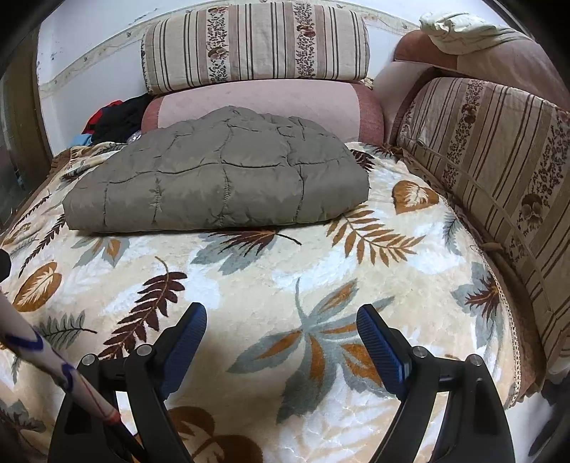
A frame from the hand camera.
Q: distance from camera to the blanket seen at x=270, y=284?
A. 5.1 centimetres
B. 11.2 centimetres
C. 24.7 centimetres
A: C
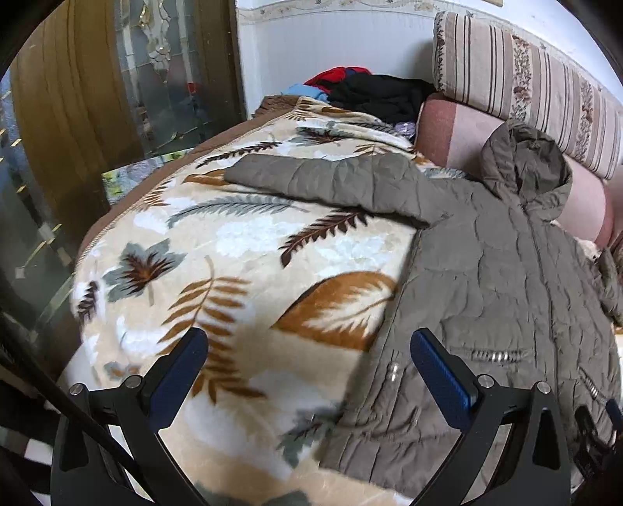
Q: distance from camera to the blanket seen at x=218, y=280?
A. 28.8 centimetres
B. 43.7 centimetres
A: A
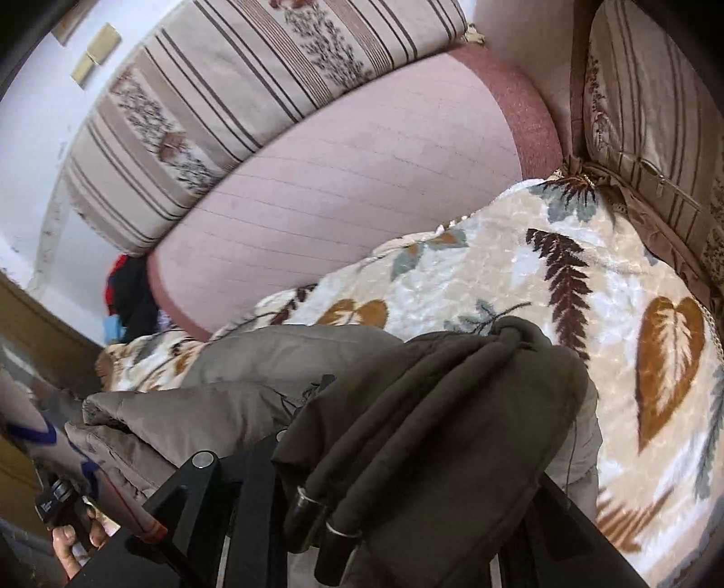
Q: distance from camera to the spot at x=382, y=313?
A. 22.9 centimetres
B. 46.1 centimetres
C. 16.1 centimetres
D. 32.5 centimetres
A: D
